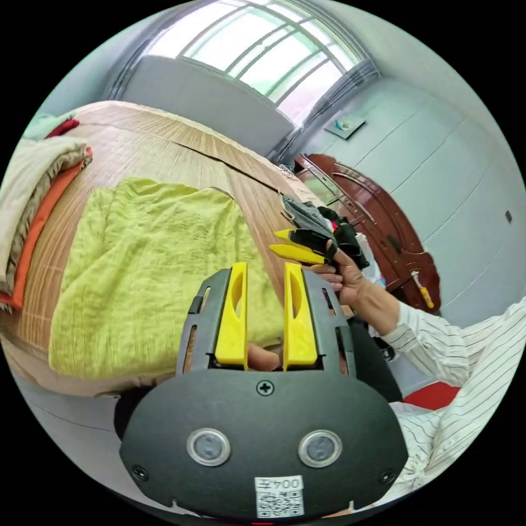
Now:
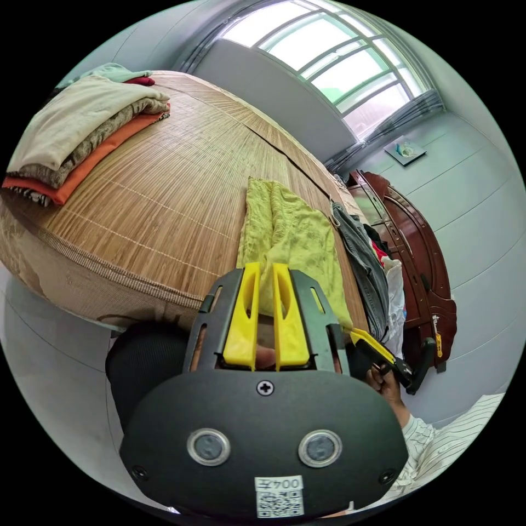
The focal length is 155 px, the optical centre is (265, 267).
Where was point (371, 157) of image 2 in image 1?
[312, 139]
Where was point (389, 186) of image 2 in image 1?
[335, 162]
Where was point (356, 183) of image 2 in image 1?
[303, 168]
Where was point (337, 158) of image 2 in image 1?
[279, 148]
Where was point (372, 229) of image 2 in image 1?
[328, 210]
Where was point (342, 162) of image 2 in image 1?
[285, 151]
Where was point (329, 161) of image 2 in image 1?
[271, 153]
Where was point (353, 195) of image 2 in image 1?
[302, 180]
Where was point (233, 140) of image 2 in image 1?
[162, 164]
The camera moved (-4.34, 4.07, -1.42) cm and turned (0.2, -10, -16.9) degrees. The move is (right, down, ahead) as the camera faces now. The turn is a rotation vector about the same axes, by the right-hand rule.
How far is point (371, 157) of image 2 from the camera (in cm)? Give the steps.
In image 1: (312, 139)
Lens distortion: too large to triangulate
Depth ≈ 188.6 cm
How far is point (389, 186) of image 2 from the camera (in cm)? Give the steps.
In image 1: (335, 162)
Lens distortion: too large to triangulate
Depth ≈ 154.9 cm
